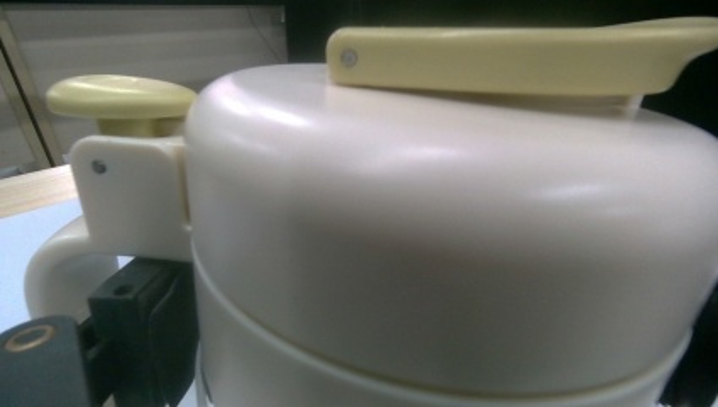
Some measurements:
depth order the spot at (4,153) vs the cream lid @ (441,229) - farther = The spot at (4,153)
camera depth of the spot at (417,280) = 4.1 cm
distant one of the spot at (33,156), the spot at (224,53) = The spot at (224,53)
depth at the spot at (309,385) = 5.0 cm
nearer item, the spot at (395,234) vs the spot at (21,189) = The spot at (395,234)
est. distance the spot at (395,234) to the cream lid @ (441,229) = 0.5 cm
